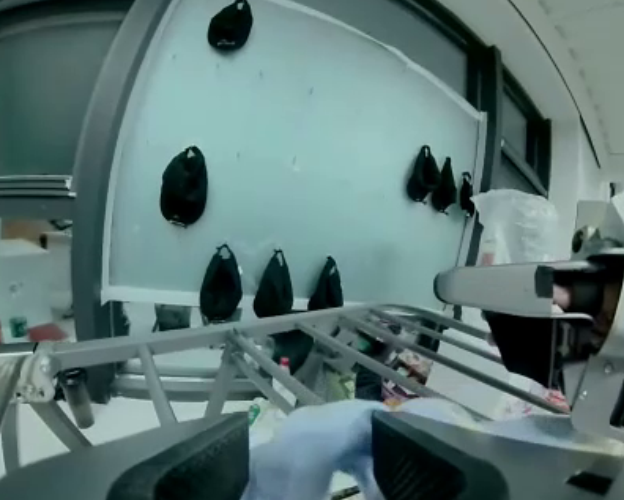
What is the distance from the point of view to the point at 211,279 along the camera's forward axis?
28.90 inches

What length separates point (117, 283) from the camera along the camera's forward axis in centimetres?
66.3

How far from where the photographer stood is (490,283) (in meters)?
0.13

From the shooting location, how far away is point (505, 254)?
611 mm

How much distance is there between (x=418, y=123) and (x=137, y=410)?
1.63 metres

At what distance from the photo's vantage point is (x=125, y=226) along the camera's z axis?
66.5 centimetres

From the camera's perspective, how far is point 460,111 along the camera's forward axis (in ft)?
3.68

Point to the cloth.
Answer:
[284, 496]

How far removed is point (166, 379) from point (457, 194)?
5.198ft

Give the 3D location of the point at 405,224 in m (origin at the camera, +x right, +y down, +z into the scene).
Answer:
(0.421, -0.121, 1.050)

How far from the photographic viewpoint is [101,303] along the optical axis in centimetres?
60.1

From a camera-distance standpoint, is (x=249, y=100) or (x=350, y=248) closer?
(x=249, y=100)

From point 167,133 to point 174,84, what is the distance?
17.8cm

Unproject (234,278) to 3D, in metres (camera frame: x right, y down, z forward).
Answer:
(-0.260, 0.090, 0.768)

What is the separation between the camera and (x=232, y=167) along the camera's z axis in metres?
0.77

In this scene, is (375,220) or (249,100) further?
(375,220)

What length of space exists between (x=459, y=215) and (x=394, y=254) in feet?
1.59

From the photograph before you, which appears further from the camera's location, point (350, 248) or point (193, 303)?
point (350, 248)
